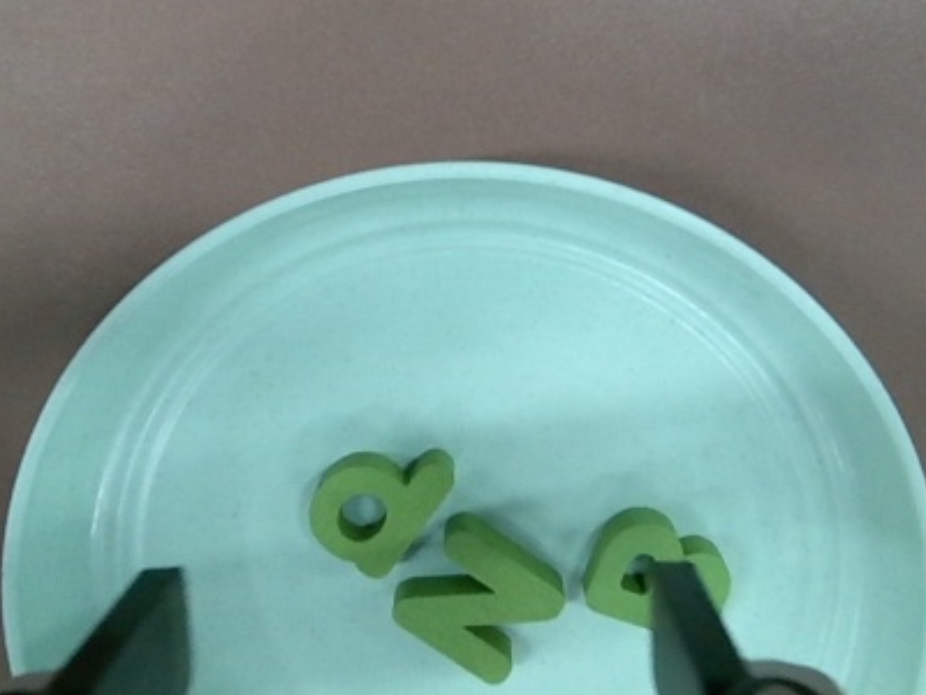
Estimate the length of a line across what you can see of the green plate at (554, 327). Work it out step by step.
Actual size ~ 18.6 cm
Opposite edges: (17, 487), (924, 487)
Size in pixels = 924 - 17 = 907 px
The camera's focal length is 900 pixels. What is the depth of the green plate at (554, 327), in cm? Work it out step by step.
Depth = focal length * actual size / size in pixels = 900 * 18.6 / 907 = 18.5 cm
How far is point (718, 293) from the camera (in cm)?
19.0
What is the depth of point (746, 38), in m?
0.193
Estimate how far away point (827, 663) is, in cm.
20.4
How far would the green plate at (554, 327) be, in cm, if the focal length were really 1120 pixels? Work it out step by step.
Depth = focal length * actual size / size in pixels = 1120 * 18.6 / 907 = 23.0 cm
